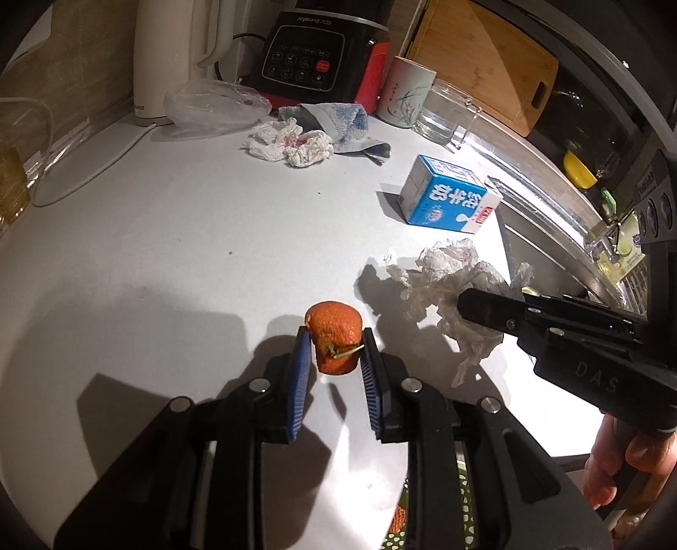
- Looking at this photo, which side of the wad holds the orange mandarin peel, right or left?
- left
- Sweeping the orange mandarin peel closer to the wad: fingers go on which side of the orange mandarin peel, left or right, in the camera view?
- left
